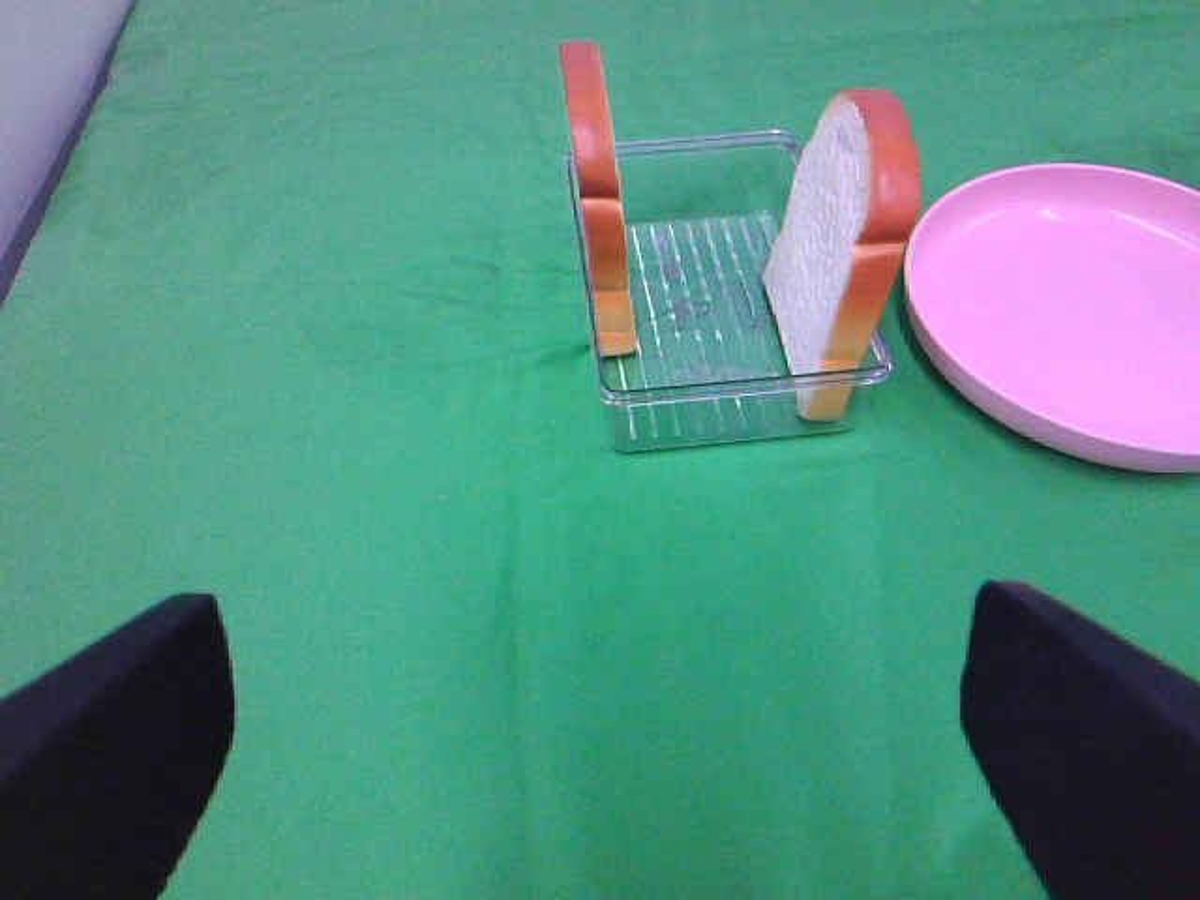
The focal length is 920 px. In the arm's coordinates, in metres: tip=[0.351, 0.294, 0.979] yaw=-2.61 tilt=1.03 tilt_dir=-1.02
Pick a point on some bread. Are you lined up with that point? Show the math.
Bread: at (593, 139)
Going straight down, the gripper lands: below the image
Error right in the image ≈ -0.002 m
Error up in the image ≈ 0.291 m
Image right, in the arm's axes = (cos(yaw), sin(yaw)) = (cos(-2.61), sin(-2.61)) = (-0.862, -0.507)
Image up, in the arm's axes = (-sin(yaw), cos(yaw)) = (0.507, -0.862)
Move = error right × image right + error up × image up = -0.002 × (-0.862, -0.507) + 0.291 × (0.507, -0.862) = (0.149, -0.250) m
Target = tip + move = (0.351, 0.294) + (0.149, -0.250) = (0.500, 0.044) m
Length of the move = √(0.149² + (-0.250)²) = 0.291 m
Lined up (within 0.02 m)? 0.291 ≥ 0.02, so no
